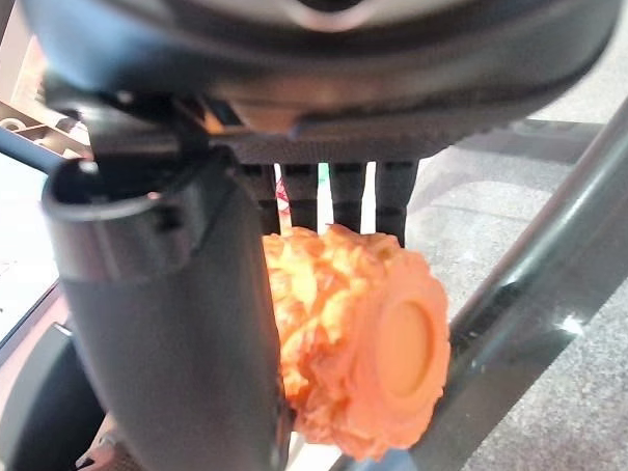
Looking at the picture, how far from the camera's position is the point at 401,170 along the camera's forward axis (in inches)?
4.44

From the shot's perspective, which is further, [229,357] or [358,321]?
[358,321]

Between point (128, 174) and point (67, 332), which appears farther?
point (67, 332)

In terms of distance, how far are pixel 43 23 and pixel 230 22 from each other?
1.01 inches

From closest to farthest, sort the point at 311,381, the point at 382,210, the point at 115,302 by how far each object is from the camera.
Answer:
the point at 115,302, the point at 311,381, the point at 382,210

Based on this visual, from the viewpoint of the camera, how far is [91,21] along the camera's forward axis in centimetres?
4.1

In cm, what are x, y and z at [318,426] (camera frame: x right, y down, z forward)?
(0.1, 4.9, 7.7)

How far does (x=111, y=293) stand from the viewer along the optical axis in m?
0.04

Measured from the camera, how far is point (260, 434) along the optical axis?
0.196ft

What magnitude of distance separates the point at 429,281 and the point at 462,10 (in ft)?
0.25

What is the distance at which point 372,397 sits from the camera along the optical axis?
8.3 cm

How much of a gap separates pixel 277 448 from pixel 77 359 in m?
0.12

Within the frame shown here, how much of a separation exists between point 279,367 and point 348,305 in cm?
2.6

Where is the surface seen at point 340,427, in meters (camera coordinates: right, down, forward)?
(0.007, 0.050, 0.079)

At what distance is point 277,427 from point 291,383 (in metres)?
0.01

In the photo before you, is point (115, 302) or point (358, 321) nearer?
point (115, 302)

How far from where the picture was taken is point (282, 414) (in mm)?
67

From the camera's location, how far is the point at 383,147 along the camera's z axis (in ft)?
0.24

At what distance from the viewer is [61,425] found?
132mm

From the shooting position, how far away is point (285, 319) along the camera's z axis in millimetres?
83

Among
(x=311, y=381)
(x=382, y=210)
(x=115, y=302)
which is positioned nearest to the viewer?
(x=115, y=302)

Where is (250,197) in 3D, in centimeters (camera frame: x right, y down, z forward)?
(-1.1, -0.7, 5.3)
